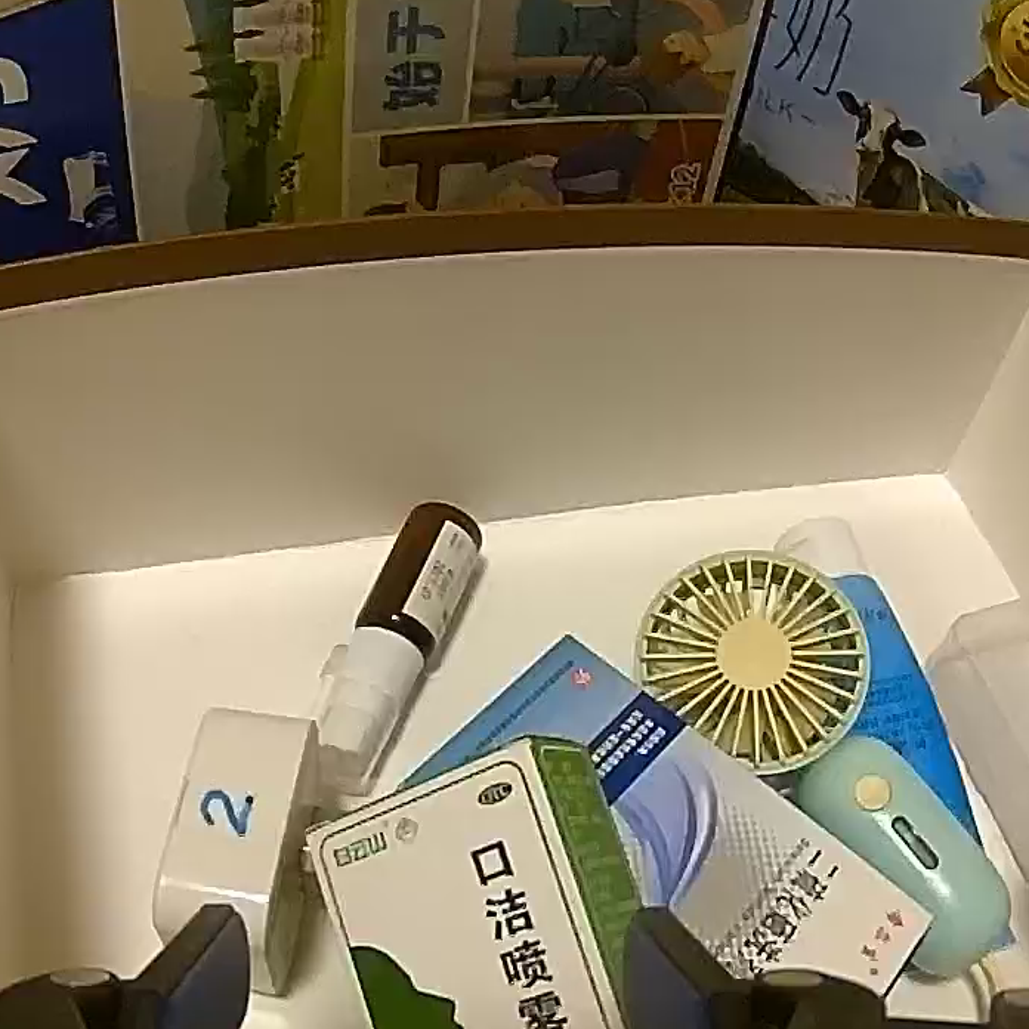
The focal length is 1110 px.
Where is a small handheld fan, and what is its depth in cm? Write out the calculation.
Location: (747, 645)
Opposite edges: (670, 582), (850, 725)
Apparent size = sqrt((850 - 670)^2 + (725 - 582)^2) = 230 px
True size ≈ 6.2 cm
Depth = focal length * true size / apparent size = 1110 * 6.2 / 230 = 29.9 cm
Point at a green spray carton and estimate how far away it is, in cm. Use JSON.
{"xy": [476, 892], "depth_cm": 20.4}
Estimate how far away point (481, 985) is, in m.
0.202
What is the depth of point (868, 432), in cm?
35.7
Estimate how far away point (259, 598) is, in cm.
33.1
